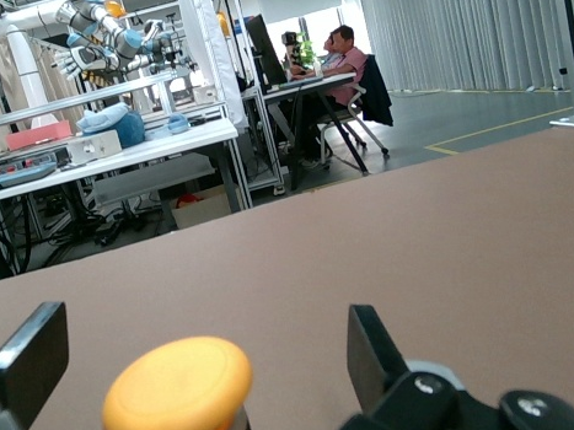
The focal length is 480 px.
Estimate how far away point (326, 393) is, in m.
0.214
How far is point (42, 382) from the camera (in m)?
0.132
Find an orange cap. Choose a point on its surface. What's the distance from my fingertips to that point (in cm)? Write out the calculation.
Where the fingertips would meet: pixel (207, 330), depth ≈ 16.4 cm
Orange cap: pixel (178, 386), depth ≈ 11.4 cm
Forward = object depth - fingertip depth = 11.4 - 16.4 = -5.0 cm
Right of the fingertips ≈ -0.4 cm
Down from the fingertips ≈ -0.5 cm
Distance = √(forward² + right² + down²) = √((-5.0)² + (-0.4)² + (-0.5)²) = 5.0 cm
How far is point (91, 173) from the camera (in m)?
1.597
